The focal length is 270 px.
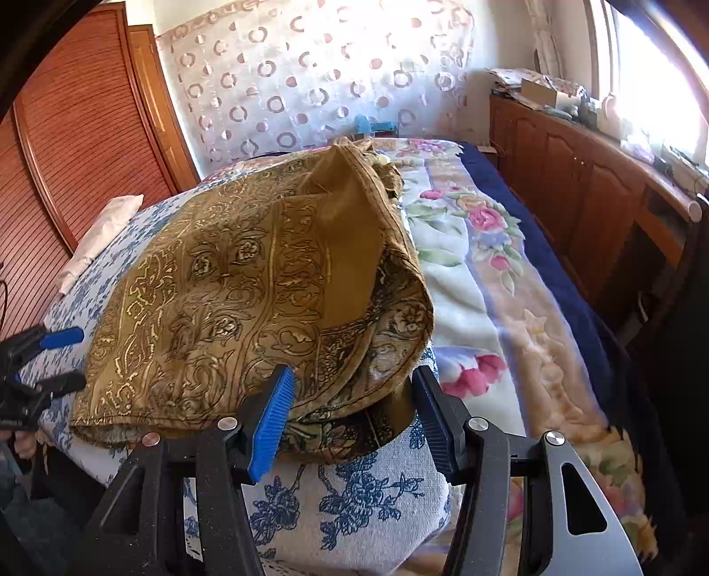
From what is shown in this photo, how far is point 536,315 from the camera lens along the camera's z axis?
420 millimetres

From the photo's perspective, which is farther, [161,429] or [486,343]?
[486,343]

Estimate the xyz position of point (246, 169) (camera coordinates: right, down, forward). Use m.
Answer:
(-0.545, -0.657, 1.189)

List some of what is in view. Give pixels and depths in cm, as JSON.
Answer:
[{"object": "circle-patterned curtain", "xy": [310, 80], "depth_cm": 140.5}]

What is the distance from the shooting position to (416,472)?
97mm

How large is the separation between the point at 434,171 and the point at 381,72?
114.4cm

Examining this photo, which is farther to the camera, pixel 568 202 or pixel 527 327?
pixel 568 202

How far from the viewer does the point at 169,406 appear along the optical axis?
10.8 centimetres

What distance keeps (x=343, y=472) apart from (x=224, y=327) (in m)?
0.10

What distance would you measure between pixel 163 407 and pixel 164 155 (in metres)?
1.49

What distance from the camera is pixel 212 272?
174 mm

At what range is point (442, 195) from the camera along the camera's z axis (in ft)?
2.47

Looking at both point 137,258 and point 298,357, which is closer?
point 298,357

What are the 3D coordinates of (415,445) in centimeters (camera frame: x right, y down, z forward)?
(2.7, 6.4, 10.6)

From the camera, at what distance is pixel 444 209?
2.283ft

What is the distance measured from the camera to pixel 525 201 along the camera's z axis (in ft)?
4.24

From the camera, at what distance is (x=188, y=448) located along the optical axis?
2.52 inches

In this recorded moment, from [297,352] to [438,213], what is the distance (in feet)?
2.19
